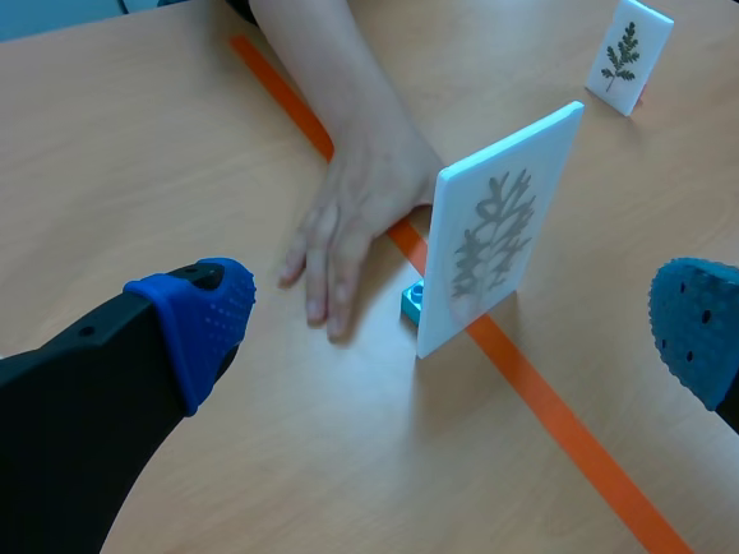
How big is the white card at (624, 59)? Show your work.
Real span ≈ 8.5 cm
Opposite edges: (605, 99), (650, 8)
Span in pixels = √((650 − 605)² + (99 − 8)²) = 102 px
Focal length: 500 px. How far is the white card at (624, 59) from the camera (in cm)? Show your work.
Depth = focal length × real span ÷ span in pixels = 500 × 8.5 ÷ 102 = 41.7 cm
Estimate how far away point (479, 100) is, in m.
0.459
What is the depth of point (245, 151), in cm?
40.5
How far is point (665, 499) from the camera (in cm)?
27.1
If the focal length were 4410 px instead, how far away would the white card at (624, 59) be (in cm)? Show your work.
Depth = focal length × real span ÷ span in pixels = 4410 × 8.5 ÷ 102 = 367.5 cm
